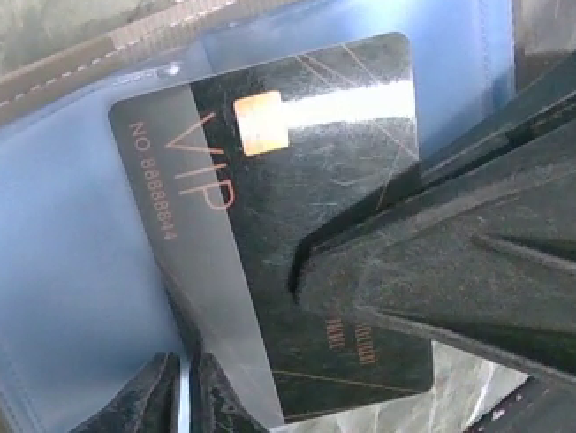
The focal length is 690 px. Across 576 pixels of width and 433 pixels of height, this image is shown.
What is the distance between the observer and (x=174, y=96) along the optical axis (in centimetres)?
12.4

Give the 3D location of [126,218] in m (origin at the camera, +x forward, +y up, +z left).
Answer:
(0.129, 0.000, 0.031)

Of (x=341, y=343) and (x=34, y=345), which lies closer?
(x=34, y=345)

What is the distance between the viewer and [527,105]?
139 millimetres

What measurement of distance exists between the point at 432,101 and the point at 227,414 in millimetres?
84

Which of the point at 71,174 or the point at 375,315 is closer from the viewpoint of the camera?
the point at 71,174

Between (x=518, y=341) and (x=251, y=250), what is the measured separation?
0.057 meters

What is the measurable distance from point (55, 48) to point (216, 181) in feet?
0.122

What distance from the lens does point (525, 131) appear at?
0.444ft

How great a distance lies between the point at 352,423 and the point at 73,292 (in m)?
0.103

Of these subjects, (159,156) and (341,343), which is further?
(341,343)

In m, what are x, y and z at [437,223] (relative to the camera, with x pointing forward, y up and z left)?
(0.132, -0.002, -0.027)

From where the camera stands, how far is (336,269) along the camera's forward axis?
0.137m

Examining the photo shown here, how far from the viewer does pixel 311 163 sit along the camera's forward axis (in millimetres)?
135

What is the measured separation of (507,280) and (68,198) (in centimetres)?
8.5

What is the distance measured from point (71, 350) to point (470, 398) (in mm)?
147

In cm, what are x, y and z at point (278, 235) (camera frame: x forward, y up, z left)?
(13.9, -0.4, 0.2)

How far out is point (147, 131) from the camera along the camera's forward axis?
0.125m

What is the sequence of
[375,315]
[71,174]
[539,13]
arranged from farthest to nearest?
1. [539,13]
2. [375,315]
3. [71,174]

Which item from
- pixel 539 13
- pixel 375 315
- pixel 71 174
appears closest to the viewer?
pixel 71 174

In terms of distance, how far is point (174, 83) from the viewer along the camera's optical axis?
0.125 meters

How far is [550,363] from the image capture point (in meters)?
0.140

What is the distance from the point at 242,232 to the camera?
13.7cm
